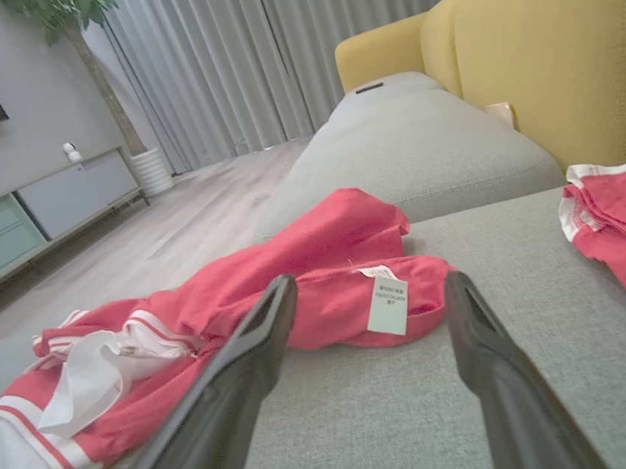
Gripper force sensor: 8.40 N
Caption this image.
Red and white clothes on a grey sofa
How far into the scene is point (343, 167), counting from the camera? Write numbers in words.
seven hundred thirty-eight millimetres
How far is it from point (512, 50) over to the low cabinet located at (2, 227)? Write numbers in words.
two thousand four hundred twenty-five millimetres
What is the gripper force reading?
8.40 N
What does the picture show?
A gripper is held over a grey and yellow sofa with a crumpled red and white garment on it, in a room with grey curtains.
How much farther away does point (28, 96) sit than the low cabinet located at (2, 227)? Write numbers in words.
seven hundred forty-one millimetres
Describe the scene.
Red and white clothing lies on a grey sofa with yellow back cushions, with two dark gripper fingers in the foreground. Behind it are a pale wood floor, a low cabinet, a potted plant and long grey curtains.
